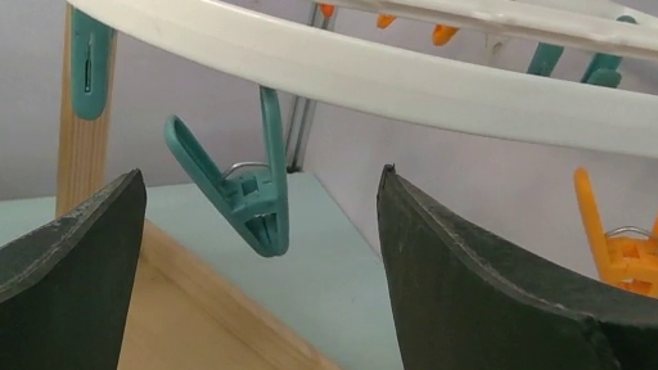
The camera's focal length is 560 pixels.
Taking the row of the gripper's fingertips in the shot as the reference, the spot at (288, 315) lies below it.
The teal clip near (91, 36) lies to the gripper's left.
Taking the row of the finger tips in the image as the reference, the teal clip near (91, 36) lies above it.
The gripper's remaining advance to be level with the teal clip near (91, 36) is 8.4 cm.
